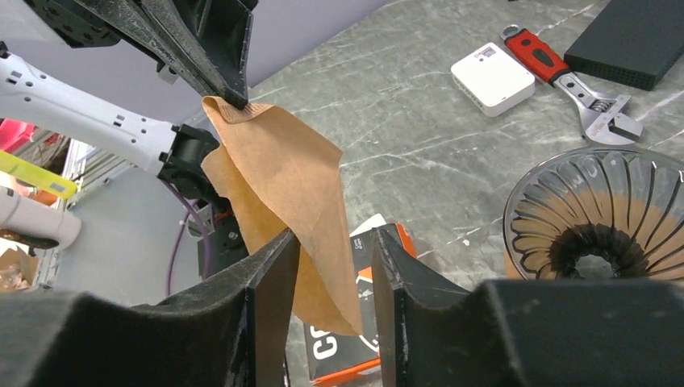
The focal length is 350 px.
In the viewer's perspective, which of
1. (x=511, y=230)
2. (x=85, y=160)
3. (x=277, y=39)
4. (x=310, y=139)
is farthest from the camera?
(x=85, y=160)

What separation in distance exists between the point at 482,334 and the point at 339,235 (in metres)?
0.130

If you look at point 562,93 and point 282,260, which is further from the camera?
point 562,93

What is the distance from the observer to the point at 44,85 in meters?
0.403

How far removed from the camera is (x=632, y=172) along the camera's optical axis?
21.4 cm

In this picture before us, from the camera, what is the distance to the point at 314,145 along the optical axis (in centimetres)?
18.3

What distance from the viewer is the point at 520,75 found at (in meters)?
0.448

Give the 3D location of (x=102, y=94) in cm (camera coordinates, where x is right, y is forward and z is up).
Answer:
(-49.6, 69.8, 19.6)

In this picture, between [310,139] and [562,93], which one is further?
[562,93]

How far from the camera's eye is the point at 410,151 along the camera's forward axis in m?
0.492

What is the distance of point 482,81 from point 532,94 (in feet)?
0.215

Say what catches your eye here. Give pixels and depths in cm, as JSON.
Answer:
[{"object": "dripper", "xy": [602, 218], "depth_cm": 24.1}, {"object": "wrench", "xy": [569, 71], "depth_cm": 43.4}]

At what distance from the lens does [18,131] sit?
44.09 inches

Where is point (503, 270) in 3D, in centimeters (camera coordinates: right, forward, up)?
(16.5, 37.0, -8.4)

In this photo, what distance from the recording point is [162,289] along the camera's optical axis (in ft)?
1.876

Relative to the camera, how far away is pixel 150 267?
0.611 metres

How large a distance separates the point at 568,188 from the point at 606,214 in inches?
1.38

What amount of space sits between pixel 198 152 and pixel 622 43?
549 millimetres
